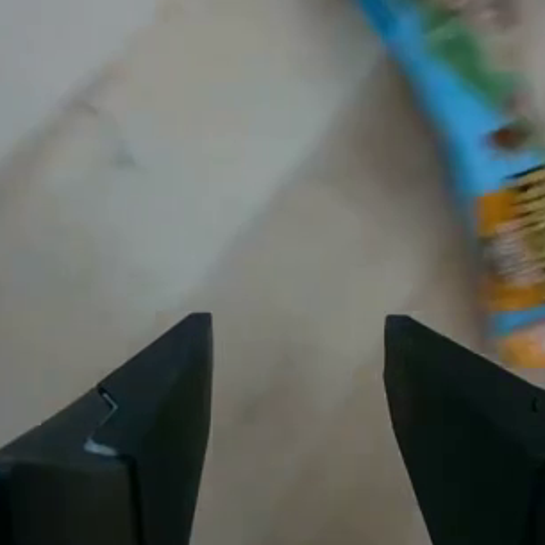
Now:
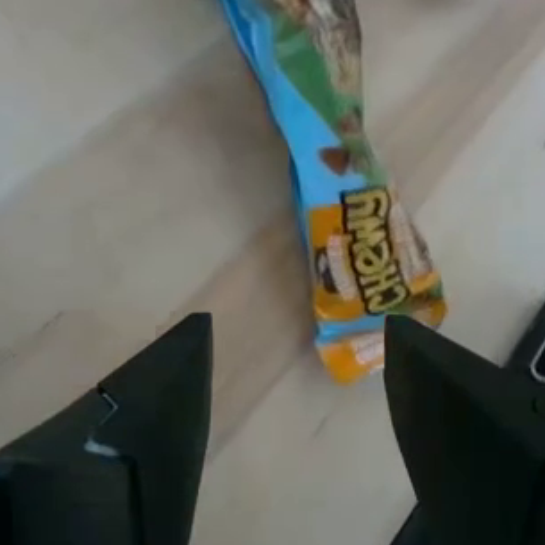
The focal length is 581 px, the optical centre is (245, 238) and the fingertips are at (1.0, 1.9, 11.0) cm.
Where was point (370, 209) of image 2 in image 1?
[540, 190]
